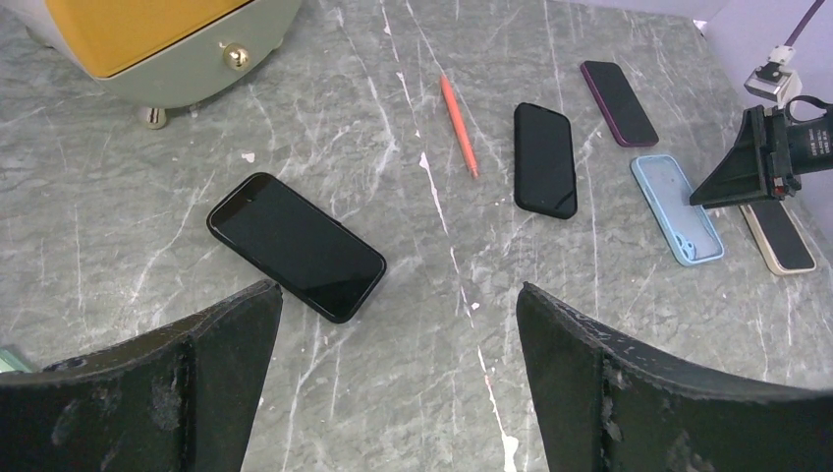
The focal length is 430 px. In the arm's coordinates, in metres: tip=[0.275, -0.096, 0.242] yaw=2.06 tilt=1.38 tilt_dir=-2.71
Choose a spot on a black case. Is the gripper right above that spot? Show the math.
Black case: at (547, 208)
Where the gripper would land: (325, 383)
Error right in the image ≈ 0.222 m
Error up in the image ≈ 0.197 m
Image right, in the arm's axes = (cos(yaw), sin(yaw)) = (cos(2.06), sin(2.06)) = (-0.470, 0.883)
Image up, in the arm's axes = (-sin(yaw), cos(yaw)) = (-0.883, -0.470)
Move = error right * image right + error up * image up = 0.222 * (-0.470, 0.883) + 0.197 * (-0.883, -0.470) = (-0.278, 0.103) m
New position = tip + move = (0.275, -0.096) + (-0.278, 0.103) = (-0.003, 0.007) m
Distance to move = sqrt((-0.278)^2 + 0.103^2) = 0.296 m
Lined up (within 0.02 m)? 0.296 >= 0.02, so no
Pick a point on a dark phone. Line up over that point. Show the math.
Dark phone: at (545, 166)
Where the gripper would land: (325, 383)
Error right in the image ≈ 0.224 m
Error up in the image ≈ 0.253 m
Image right, in the arm's axes = (cos(yaw), sin(yaw)) = (cos(2.06), sin(2.06)) = (-0.470, 0.883)
Image up, in the arm's axes = (-sin(yaw), cos(yaw)) = (-0.883, -0.470)
Move = error right * image right + error up * image up = 0.224 * (-0.470, 0.883) + 0.253 * (-0.883, -0.470) = (-0.329, 0.079) m
New position = tip + move = (0.275, -0.096) + (-0.329, 0.079) = (-0.054, -0.017) m
Distance to move = sqrt((-0.329)^2 + 0.079^2) = 0.338 m
Lined up to begin with (within 0.02 m)? 0.338 >= 0.02, so no
